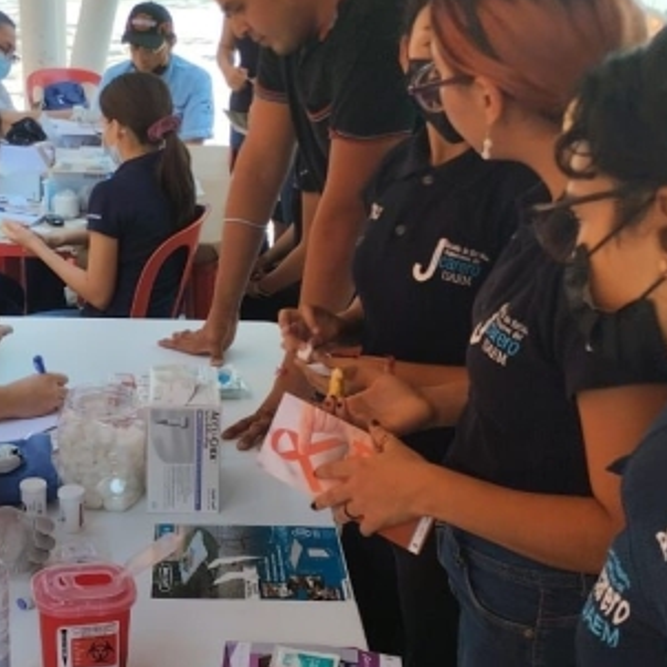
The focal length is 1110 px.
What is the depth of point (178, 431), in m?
1.611
